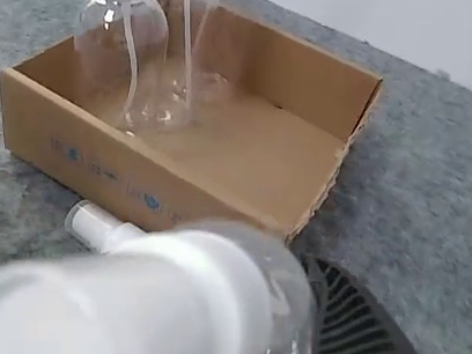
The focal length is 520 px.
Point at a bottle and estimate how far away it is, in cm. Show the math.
Location: (122, 34)
Edges: (83, 5), (159, 5)
Size in pixels = 159 - 83 = 76 px
Physical size ~ 3.4 cm
Distance from the camera = focal length * physical size / size in pixels = 520 * 3.4 / 76 = 23.3 cm
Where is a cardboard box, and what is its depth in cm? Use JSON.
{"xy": [260, 161], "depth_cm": 31.7}
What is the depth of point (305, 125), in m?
0.349
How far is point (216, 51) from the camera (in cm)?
33.7
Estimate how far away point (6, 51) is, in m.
0.344
